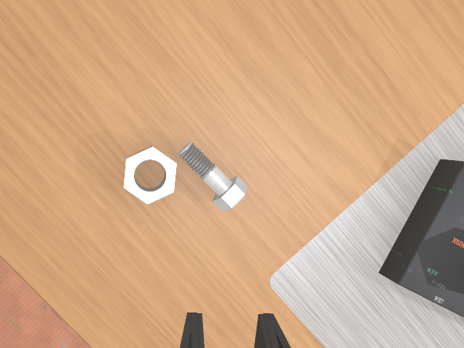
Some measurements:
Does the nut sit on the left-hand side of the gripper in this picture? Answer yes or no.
yes
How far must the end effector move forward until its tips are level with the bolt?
approx. 0.20 meters
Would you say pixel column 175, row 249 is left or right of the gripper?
left
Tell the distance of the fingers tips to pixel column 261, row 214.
approx. 0.24 meters
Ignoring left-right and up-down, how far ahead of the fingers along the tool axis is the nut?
approx. 0.20 meters
